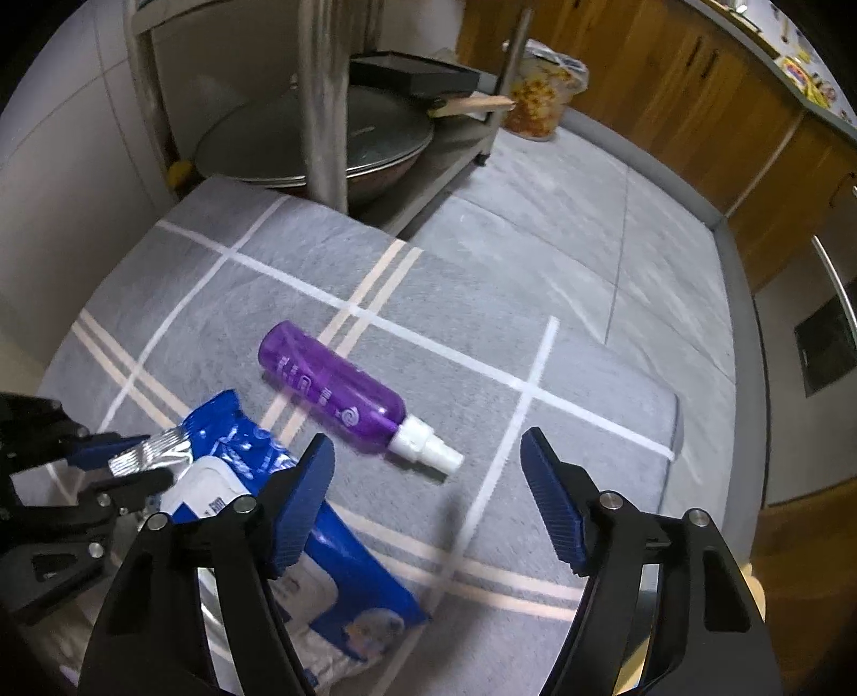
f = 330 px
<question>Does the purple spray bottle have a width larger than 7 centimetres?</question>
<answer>no</answer>
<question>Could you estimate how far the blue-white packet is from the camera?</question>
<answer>12.1 centimetres</answer>
